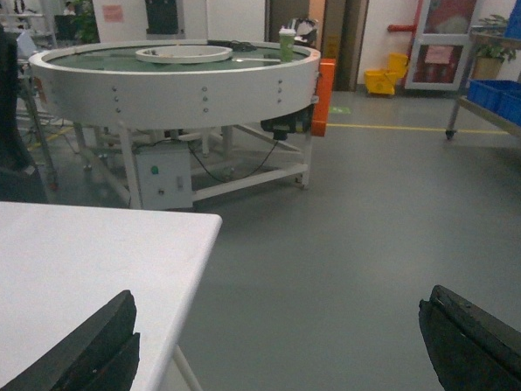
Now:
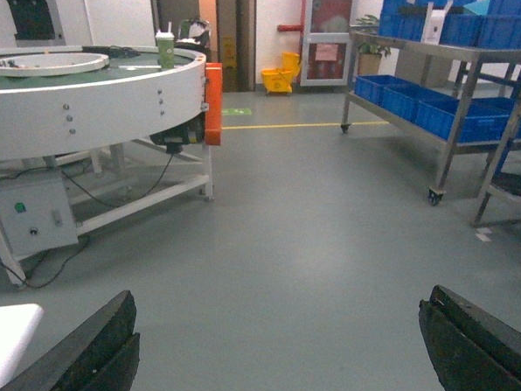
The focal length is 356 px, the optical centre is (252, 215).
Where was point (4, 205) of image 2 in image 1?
[144, 167]
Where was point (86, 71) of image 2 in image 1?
[215, 61]
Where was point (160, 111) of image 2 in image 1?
[277, 99]
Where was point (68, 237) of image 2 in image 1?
[185, 201]
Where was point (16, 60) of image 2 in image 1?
[156, 50]
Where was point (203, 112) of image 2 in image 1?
[312, 104]
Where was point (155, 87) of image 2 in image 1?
[276, 77]
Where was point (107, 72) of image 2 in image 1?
[232, 62]
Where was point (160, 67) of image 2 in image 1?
[279, 60]
